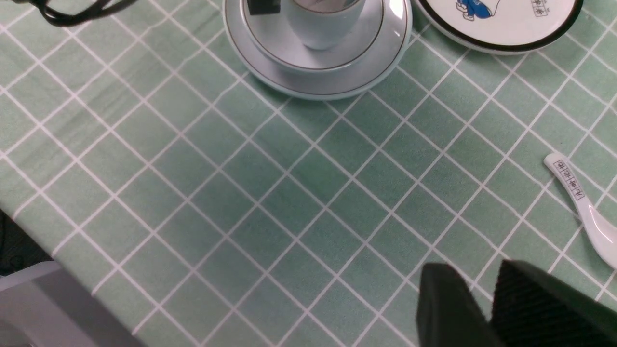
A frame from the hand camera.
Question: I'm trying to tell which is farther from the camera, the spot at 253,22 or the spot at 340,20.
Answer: the spot at 253,22

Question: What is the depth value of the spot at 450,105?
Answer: 43.4 centimetres

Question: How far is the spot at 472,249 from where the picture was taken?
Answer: 40.0 centimetres

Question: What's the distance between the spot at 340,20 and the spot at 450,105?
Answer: 15.0 centimetres

